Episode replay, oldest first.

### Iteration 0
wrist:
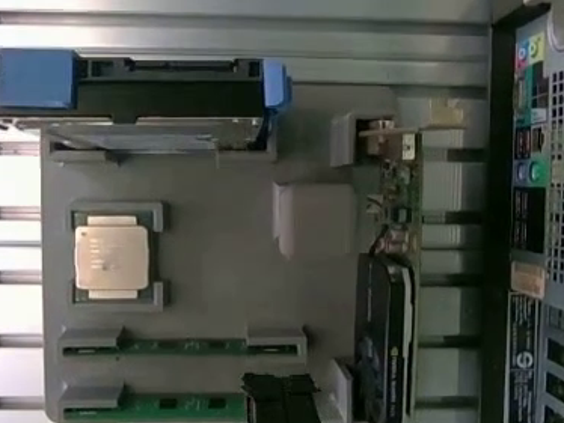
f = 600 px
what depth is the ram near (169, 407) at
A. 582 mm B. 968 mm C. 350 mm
C
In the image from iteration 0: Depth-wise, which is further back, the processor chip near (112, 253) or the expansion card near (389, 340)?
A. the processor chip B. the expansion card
A

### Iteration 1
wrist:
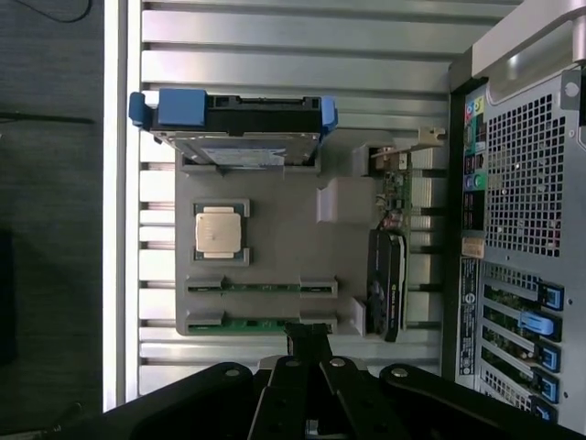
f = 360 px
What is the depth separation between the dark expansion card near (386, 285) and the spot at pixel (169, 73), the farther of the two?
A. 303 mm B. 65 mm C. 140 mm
B
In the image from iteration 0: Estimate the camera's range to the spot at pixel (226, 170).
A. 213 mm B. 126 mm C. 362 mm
C
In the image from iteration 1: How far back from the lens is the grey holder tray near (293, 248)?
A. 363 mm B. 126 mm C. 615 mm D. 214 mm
A
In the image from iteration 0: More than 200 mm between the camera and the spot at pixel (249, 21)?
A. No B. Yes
B
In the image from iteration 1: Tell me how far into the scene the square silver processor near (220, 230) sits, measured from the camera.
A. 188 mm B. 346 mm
B
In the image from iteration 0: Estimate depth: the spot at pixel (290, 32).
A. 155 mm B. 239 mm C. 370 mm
C
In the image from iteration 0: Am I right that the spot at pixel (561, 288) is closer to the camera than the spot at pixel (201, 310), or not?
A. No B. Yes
B
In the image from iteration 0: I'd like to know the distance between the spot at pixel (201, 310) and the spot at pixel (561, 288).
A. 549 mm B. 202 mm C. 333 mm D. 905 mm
B
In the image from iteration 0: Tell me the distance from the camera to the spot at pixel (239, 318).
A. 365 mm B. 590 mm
A
